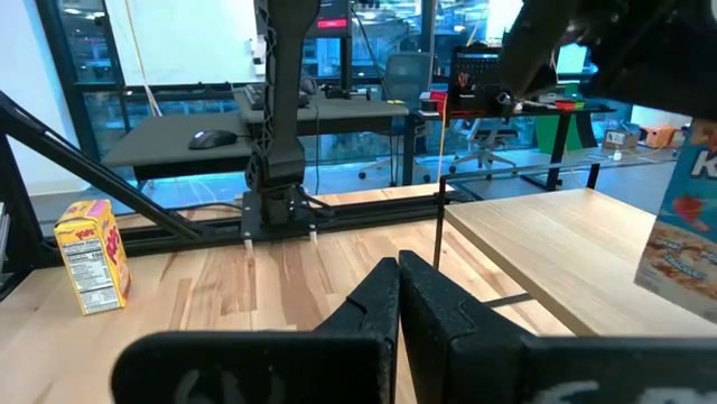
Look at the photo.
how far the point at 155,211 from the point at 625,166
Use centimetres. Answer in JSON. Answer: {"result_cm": 414}
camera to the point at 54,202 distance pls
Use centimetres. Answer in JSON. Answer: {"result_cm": 266}
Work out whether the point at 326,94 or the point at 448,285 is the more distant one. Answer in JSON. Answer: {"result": "point at 326,94"}
